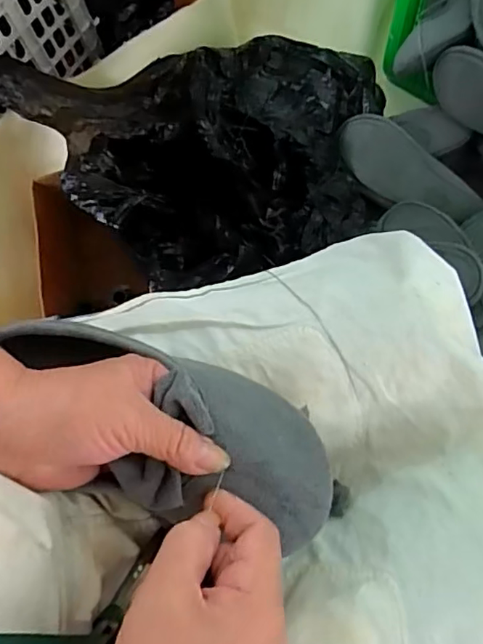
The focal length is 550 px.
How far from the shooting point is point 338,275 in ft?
1.362

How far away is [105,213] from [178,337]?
0.924ft

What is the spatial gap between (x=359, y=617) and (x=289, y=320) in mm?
184

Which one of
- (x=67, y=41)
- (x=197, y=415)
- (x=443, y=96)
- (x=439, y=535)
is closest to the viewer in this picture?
(x=197, y=415)

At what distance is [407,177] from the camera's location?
2.409 ft

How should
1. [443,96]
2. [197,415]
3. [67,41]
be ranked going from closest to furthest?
[197,415]
[443,96]
[67,41]

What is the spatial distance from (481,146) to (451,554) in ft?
2.048

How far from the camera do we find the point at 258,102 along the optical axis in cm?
75.7

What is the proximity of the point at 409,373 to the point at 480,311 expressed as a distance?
0.285 m

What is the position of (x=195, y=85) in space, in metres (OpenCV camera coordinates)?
(-0.057, -0.306, 0.690)

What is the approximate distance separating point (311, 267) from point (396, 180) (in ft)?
1.212

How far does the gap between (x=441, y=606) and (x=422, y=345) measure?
15.8 centimetres

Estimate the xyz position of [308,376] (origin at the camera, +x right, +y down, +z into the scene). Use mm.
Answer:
(47, 36, 376)

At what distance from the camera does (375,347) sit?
0.376 metres

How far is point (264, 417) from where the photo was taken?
33.1 centimetres

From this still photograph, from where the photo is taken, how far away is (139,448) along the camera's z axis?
0.301 metres

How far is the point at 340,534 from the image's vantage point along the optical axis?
0.385m

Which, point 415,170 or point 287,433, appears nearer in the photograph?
point 287,433

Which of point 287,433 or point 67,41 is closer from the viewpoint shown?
point 287,433

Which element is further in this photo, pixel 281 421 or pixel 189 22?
pixel 189 22

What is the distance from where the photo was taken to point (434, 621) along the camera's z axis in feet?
1.072

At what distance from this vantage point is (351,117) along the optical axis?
0.740 metres

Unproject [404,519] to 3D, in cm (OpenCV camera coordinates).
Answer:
(11.0, 13.1, 37.4)
